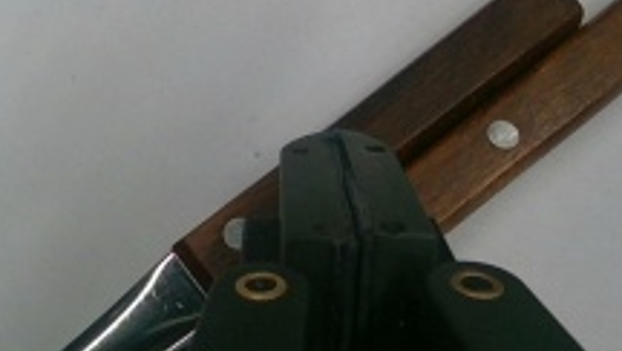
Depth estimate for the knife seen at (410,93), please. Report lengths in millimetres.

120

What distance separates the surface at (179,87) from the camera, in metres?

0.130

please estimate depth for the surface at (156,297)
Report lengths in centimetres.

9.3

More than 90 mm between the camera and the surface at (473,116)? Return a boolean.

true

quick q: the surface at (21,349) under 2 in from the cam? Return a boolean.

false

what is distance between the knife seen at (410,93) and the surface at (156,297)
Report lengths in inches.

2.4

